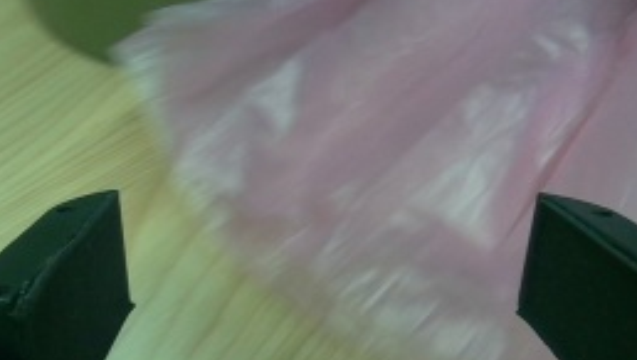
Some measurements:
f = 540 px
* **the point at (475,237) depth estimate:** 16.2 centimetres
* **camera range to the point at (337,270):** 15.3 centimetres
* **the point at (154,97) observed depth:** 19.2 centimetres
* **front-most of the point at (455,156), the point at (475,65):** the point at (455,156)
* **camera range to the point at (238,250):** 15.5 centimetres
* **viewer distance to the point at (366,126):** 18.8 centimetres
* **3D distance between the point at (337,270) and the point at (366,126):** 5.8 centimetres
